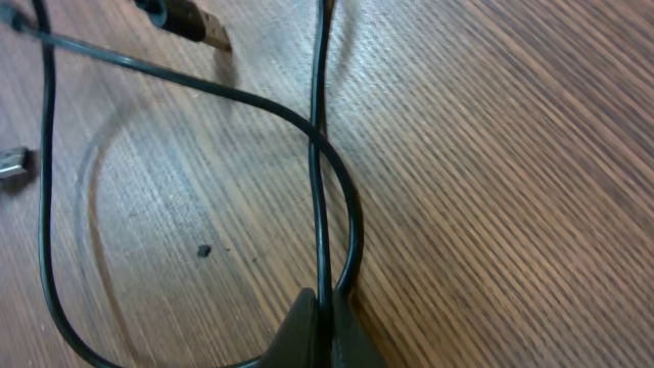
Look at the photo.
which is deeper the surface at (46, 329) or the surface at (382, 244)
surface at (46, 329)

What is the distance between the surface at (55, 122) and the surface at (554, 184), measured point to point, in inches? Round it. Just the number.
8

Could you estimate how far the surface at (372, 171) is from the camera, in inches? Round it. Just the number.
4

Depth of the surface at (217, 277) from the viewer, in inches? Round it. Just the number.
4

How far into the scene is the surface at (55, 122), counting from the camera, in inches? Round it. Just the number.
6

Please verify whether the lens is less than 2 inches from the surface at (554, 184). (Y/N)
N

